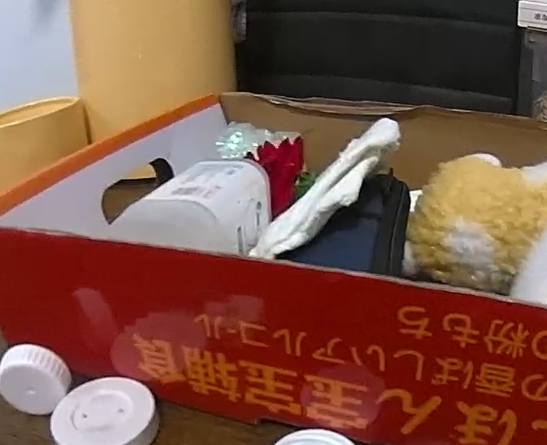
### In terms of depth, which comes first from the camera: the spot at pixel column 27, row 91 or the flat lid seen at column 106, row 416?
The flat lid seen at column 106, row 416 sits closer.

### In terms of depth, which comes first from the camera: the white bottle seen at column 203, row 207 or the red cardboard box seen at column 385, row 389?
The red cardboard box sits closer.

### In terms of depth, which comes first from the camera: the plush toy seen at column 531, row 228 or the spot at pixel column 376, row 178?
The plush toy seen at column 531, row 228 sits closer.

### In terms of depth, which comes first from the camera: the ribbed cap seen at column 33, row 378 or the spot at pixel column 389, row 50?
The ribbed cap seen at column 33, row 378 sits closer.

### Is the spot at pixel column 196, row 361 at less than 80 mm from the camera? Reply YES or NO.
NO

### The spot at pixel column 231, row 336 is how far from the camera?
About 0.166 m.

